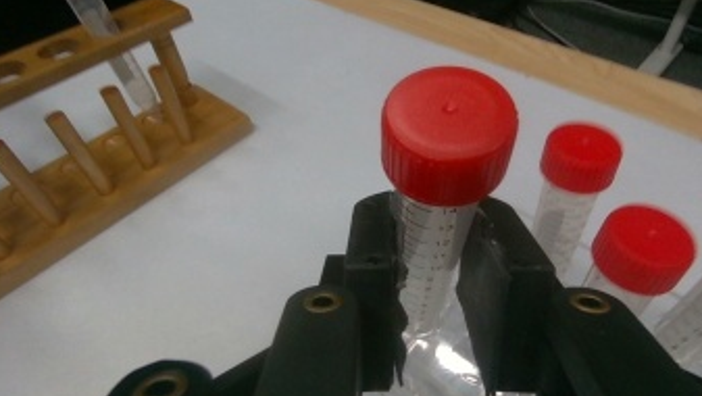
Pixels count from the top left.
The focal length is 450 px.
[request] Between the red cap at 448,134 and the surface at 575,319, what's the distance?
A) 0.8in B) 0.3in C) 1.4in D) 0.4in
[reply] C) 1.4in
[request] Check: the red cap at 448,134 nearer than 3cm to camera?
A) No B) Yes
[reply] A) No
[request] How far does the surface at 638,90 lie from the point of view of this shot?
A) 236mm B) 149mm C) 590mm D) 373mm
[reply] D) 373mm
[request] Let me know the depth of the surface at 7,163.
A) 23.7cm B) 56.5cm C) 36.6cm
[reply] A) 23.7cm
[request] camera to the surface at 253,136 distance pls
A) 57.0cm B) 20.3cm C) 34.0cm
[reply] C) 34.0cm
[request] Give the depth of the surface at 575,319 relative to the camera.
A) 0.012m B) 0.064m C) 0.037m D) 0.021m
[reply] B) 0.064m
